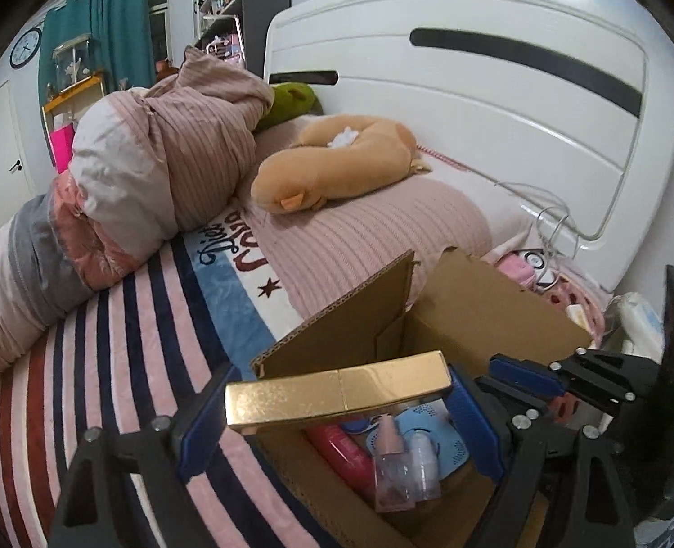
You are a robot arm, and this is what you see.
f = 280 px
* **nearest to cam (the pink bottle at (392, 471)|the point at (269, 481)):** The pink bottle at (392, 471)
* **the red tube at (342, 453) vs the long gold box at (338, 392) depth delta:** 12 centimeters
* **measured depth of the open cardboard box at (491, 309):** 18 centimeters
* **camera-to-white headboard at (500, 97) distance:** 39 centimeters
* **more remote of the point at (339, 107) and the bundled pink duvet at (162, 156):** The point at (339, 107)
* **the bundled pink duvet at (162, 156) to the long gold box at (338, 392) dist:** 48 centimeters
* **range to the orange plush toy at (342, 165):** 41 centimeters
